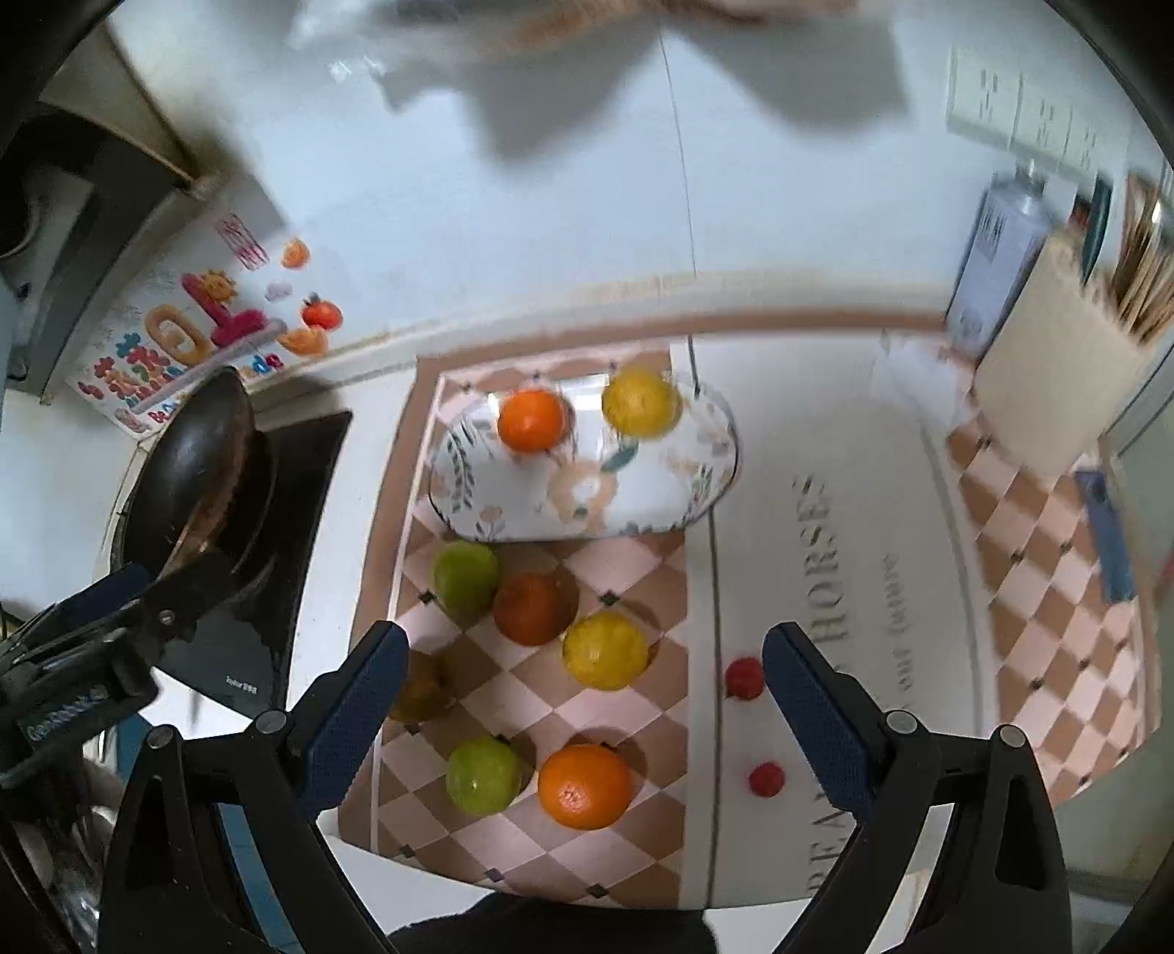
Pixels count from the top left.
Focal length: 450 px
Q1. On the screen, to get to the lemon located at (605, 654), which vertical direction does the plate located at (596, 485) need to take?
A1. Down

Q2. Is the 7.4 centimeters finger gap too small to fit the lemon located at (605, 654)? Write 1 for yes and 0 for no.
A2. 0

